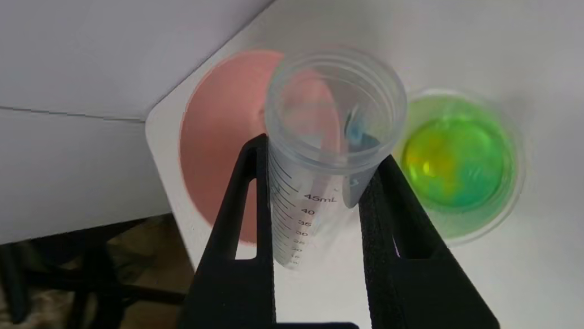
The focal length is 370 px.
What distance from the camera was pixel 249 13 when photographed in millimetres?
359

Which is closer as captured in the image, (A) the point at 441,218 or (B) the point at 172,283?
(A) the point at 441,218

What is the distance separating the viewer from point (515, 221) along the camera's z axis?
0.882ft

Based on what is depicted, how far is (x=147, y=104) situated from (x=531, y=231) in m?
0.397

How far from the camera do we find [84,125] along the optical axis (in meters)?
0.403

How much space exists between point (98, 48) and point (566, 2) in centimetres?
35.9

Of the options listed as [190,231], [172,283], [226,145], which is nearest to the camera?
[226,145]

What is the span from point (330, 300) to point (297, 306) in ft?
0.121

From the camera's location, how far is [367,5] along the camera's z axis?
31.4 cm

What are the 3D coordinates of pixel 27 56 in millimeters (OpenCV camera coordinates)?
(-209, -86, 279)

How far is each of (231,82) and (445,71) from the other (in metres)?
0.174

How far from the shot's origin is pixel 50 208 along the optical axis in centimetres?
57.0

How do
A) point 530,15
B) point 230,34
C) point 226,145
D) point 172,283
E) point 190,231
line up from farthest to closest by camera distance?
point 172,283 > point 190,231 > point 230,34 > point 226,145 > point 530,15

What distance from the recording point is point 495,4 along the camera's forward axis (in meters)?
0.270

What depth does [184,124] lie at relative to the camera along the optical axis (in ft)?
1.021

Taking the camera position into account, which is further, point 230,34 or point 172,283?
point 172,283

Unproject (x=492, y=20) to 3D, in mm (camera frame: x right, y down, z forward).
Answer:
(148, -107, 271)

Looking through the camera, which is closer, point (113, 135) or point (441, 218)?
point (441, 218)

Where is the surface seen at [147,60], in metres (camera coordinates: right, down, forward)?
(-0.142, -0.102, 0.351)

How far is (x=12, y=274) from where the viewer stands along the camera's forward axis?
2.303 ft

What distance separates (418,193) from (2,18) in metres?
0.329

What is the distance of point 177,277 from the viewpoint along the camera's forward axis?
1491mm

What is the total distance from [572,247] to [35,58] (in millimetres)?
424
